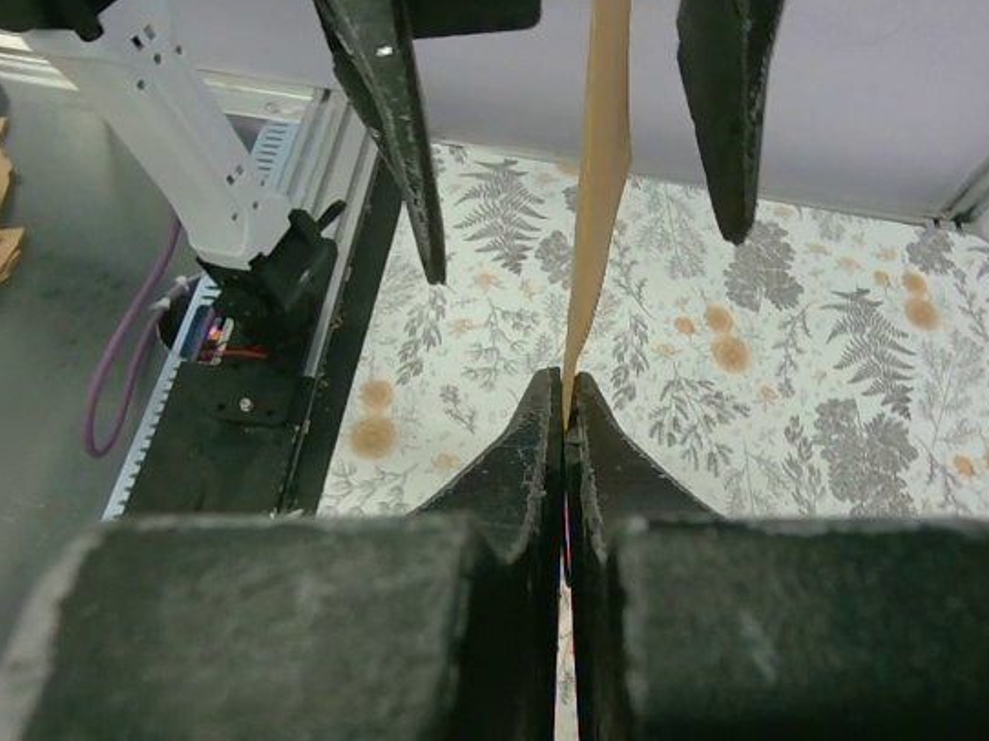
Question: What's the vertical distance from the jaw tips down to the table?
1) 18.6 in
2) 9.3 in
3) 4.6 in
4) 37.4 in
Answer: 1) 18.6 in

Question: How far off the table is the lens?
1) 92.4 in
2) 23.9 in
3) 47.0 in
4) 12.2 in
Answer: 2) 23.9 in

